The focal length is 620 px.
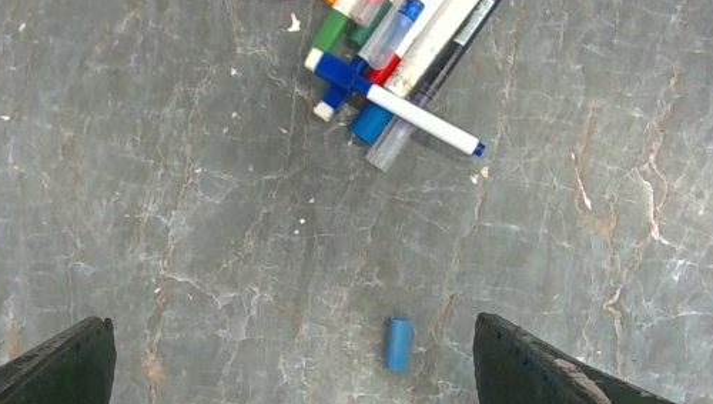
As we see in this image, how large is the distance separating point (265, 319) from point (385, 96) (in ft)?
0.49

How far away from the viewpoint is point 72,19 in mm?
386

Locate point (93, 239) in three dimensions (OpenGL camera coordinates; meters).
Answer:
(-0.169, -0.024, -0.380)

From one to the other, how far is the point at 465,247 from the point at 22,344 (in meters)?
0.29

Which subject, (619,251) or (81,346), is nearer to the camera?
(81,346)

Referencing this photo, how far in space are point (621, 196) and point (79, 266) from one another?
33.0 cm

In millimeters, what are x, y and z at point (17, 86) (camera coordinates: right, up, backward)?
(-220, 75, -386)

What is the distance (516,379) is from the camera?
120 millimetres

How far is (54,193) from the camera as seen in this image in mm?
383

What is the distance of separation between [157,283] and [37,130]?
0.13 metres

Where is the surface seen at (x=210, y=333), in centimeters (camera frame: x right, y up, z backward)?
(-9.2, -8.2, -37.4)

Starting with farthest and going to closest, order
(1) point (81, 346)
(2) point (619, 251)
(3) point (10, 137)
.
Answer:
(3) point (10, 137), (2) point (619, 251), (1) point (81, 346)

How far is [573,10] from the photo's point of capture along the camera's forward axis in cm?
36.9

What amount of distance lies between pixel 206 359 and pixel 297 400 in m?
0.06

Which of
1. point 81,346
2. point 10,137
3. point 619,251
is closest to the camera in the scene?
point 81,346

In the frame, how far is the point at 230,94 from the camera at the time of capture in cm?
37.8

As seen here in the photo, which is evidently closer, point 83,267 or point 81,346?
point 81,346

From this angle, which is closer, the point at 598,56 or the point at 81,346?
the point at 81,346

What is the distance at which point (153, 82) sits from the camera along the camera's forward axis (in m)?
0.38

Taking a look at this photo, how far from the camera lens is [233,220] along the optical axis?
0.38 m

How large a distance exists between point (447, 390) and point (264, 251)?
0.14 meters

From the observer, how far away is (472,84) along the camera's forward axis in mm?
370

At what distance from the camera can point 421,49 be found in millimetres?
359
